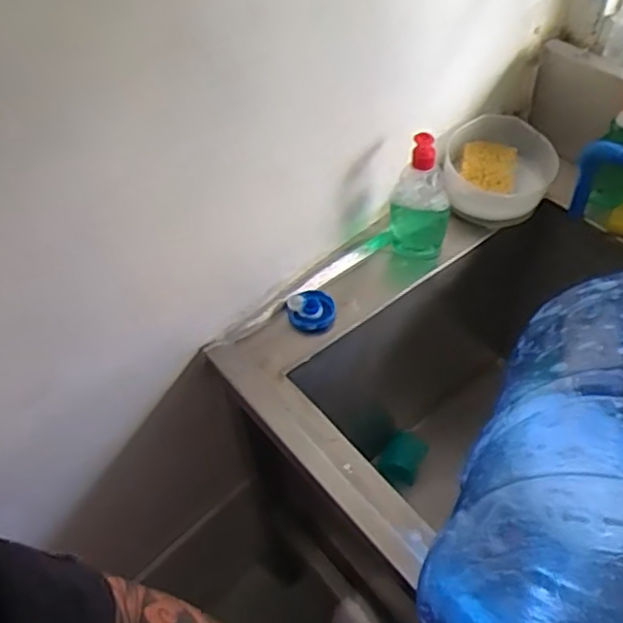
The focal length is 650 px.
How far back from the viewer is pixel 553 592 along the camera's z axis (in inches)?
14.51

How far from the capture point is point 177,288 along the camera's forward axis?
0.643 meters

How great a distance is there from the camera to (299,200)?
720 millimetres

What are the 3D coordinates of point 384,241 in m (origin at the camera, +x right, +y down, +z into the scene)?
(0.094, -0.090, 0.839)

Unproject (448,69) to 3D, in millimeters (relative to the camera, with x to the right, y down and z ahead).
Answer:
(160, -282, 761)

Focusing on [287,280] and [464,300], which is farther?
[464,300]

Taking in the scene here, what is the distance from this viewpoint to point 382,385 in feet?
3.236

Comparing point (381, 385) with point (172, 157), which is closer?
point (172, 157)

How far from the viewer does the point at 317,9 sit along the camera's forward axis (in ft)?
2.130

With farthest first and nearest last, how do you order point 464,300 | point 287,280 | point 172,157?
point 464,300 → point 287,280 → point 172,157

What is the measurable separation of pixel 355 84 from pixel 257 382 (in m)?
0.346

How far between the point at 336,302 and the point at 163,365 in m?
0.221

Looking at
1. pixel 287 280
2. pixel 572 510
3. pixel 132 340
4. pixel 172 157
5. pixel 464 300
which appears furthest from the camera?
pixel 464 300

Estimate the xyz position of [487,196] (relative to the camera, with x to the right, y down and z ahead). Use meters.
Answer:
(0.223, -0.146, 0.826)

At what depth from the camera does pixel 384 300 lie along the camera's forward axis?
786 mm

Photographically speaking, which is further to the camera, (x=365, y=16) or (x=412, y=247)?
(x=412, y=247)

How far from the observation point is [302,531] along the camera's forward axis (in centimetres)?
97.5

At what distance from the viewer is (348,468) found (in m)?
0.647

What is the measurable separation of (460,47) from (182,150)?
38.8 centimetres

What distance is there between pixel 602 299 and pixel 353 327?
10.96 inches

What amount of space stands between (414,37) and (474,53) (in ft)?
0.369

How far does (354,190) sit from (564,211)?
0.954 ft

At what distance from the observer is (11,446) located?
59.0 centimetres
